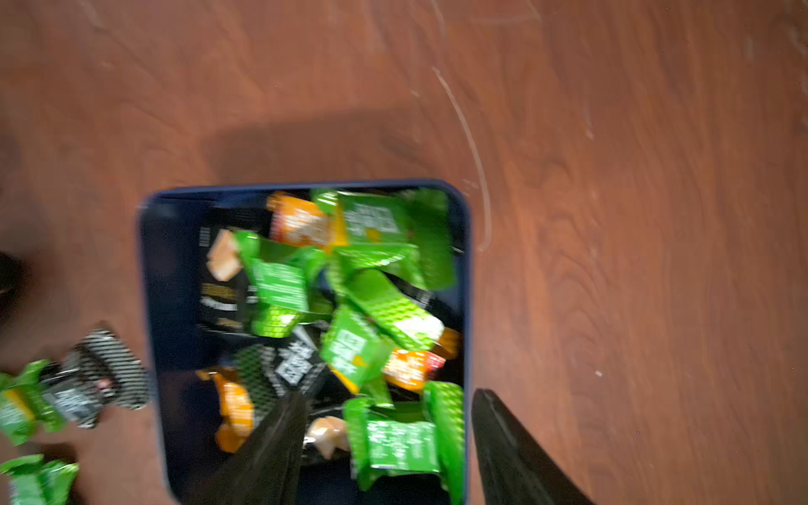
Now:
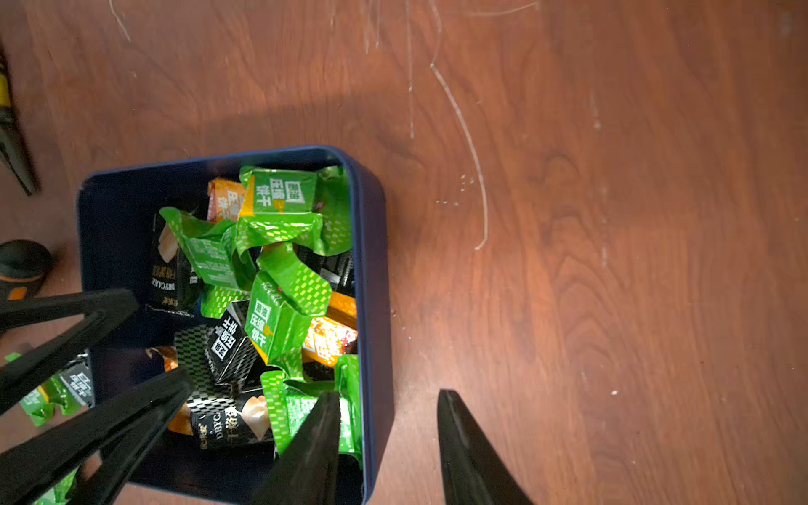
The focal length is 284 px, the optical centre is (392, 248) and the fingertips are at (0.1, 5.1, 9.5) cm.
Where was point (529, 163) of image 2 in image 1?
[527, 169]
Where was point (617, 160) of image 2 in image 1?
[606, 167]
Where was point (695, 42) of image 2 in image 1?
[675, 61]
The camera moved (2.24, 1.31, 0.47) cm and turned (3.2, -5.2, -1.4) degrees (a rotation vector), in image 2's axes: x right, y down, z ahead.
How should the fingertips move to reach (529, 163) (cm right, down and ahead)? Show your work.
In image 1: (527, 169)
Lens distortion: small
Corrected for the turn = (527, 169) rotated by (-3.2, 5.2, 1.4) degrees = (560, 186)
Shift in x = 560 - 529 = 31 px
Pixels from centre = 560 - 392 = 168 px
Depth = (focal length · move right - pixels from centre · move ahead) / shift = (284 · 2.24 - 168 · 0.47) / 31 = (636.16 - 78.96) / 31 = 557.2 / 31 = 18.0 cm
Right of the camera ≈ 8.7 cm
Down from the camera ≈ -5.0 cm
Offset = (right, down, depth) - fingertips = (8.7, -5.0, 18.0) - (0.1, 5.1, 9.5) = (8.6, -10.1, 8.5) cm
Would closing now pinch that exact spot? no
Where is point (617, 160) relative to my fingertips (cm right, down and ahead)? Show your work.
In image 1: (606, 167)
Lens distortion: small
Corrected for the turn = (606, 167) rotated by (-3.2, 5.2, 1.4) degrees = (648, 184)
Shift in x = 648 - 617 = 31 px
Pixels from centre = 648 - 392 = 256 px
Depth = (focal length · move right - pixels from centre · move ahead) / shift = (284 · 2.24 - 256 · 0.47) / 31 = (636.16 - 120.32) / 31 = 515.84 / 31 = 16.6 cm
Right of the camera ≈ 13.2 cm
Down from the camera ≈ -4.8 cm
Offset = (right, down, depth) - fingertips = (13.2, -4.8, 16.6) - (0.1, 5.1, 9.5) = (13.1, -9.9, 7.1) cm
Would closing now pinch that exact spot? no
